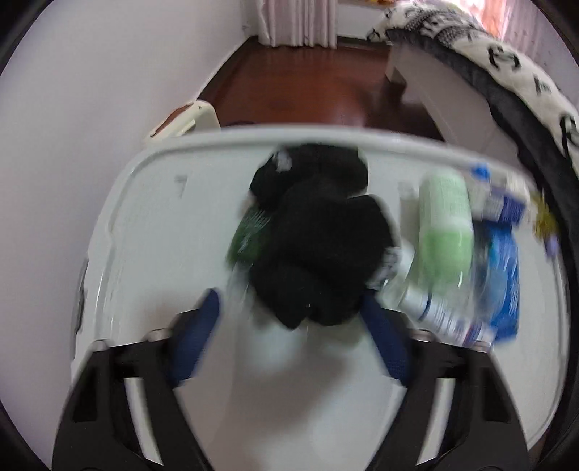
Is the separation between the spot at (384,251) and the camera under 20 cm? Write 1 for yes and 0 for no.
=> 1
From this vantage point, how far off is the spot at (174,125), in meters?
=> approximately 0.445 m
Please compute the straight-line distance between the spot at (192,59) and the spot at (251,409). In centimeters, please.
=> approximately 102.5 cm
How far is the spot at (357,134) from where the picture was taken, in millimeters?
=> approximately 209 mm
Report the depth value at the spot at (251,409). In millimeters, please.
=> approximately 117 mm
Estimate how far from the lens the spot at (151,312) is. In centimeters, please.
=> approximately 14.6 cm
